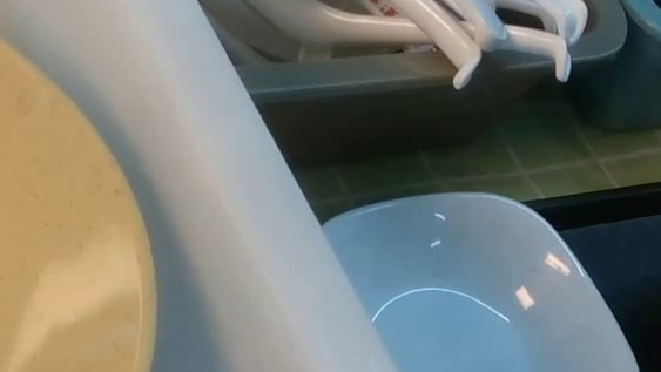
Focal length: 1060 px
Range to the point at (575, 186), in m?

roughly 0.524 metres

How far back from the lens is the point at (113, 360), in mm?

roughly 259 millimetres

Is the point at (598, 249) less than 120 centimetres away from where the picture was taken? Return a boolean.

true

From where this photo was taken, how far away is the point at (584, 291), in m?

roughly 0.431 metres

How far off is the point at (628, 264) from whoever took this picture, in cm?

roughly 49.0 centimetres

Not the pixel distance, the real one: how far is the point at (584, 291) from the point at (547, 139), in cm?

roughly 13.0 centimetres

